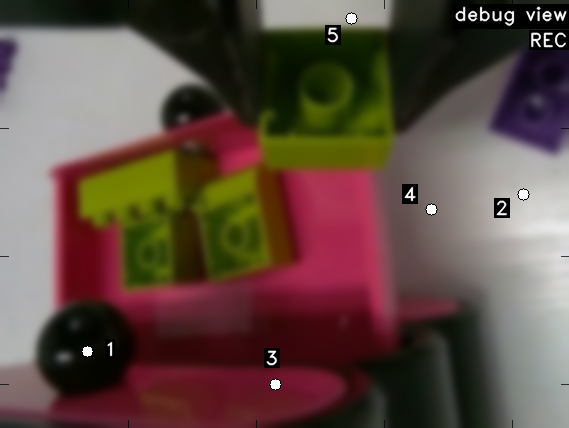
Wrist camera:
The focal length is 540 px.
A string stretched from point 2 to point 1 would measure 8 in.
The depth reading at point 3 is 6 in.
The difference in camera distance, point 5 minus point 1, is 5 in.
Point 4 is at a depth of 11 in.
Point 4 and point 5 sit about 4 in from each other.
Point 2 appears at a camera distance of 10 in.
